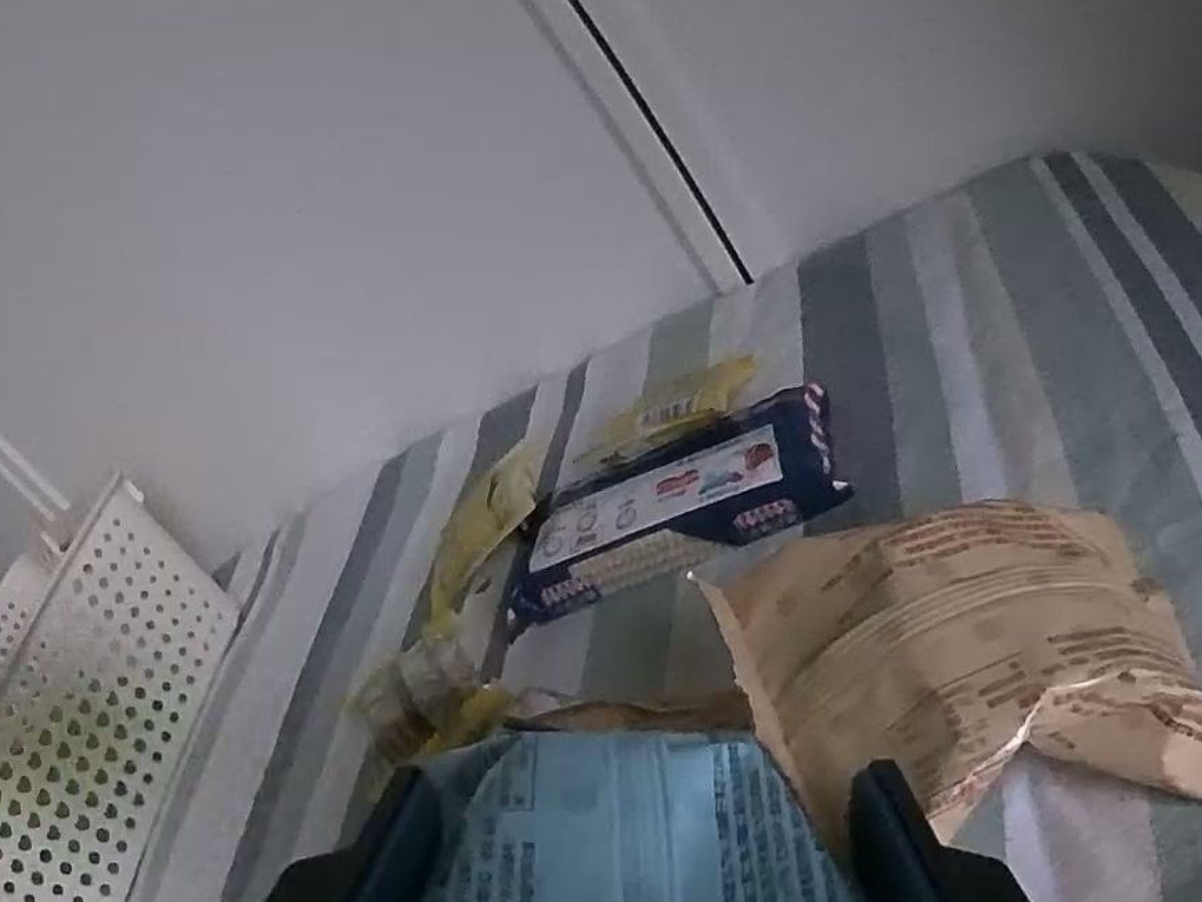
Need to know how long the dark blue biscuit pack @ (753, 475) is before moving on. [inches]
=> Probably 4.1 in.
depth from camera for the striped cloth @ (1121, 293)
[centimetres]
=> It's 22.1 cm away.
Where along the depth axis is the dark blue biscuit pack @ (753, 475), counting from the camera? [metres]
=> Roughly 0.235 m.
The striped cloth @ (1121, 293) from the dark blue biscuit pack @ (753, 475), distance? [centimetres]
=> Roughly 12.9 cm.
